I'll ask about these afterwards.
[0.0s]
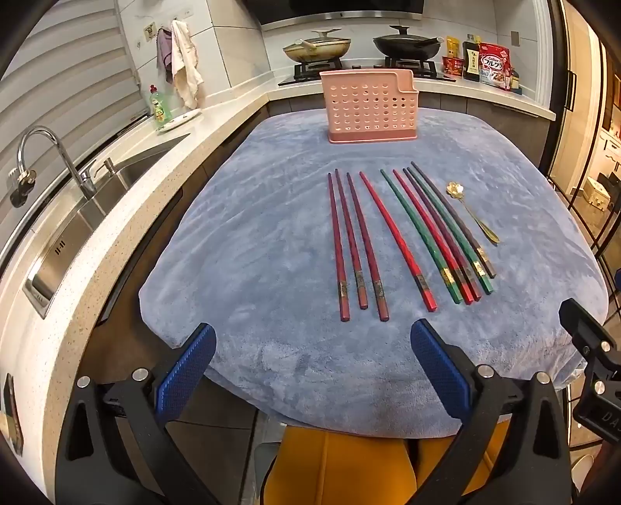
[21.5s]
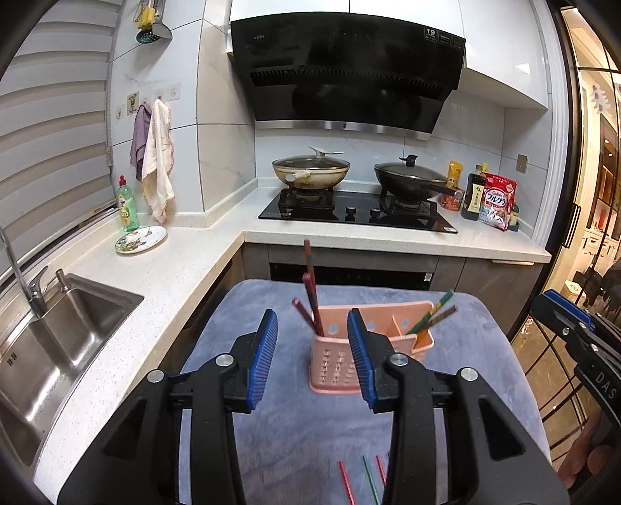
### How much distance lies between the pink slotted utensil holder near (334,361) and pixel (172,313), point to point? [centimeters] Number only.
32.4

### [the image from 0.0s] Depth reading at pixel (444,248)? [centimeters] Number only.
23.3

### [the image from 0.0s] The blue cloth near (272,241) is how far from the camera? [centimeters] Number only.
28.2

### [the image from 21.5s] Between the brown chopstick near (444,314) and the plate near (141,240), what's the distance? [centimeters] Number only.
84.8

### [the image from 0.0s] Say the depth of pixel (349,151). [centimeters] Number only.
40.8

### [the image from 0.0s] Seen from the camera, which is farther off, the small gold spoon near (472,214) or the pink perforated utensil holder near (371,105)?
pink perforated utensil holder

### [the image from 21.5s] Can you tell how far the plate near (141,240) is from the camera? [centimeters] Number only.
65.7

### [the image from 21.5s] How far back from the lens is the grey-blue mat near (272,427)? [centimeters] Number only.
28.2

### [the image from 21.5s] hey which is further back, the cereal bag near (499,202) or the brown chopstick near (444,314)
cereal bag

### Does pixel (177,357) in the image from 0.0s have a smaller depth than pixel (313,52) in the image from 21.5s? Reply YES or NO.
YES

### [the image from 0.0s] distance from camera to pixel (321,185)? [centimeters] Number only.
34.2

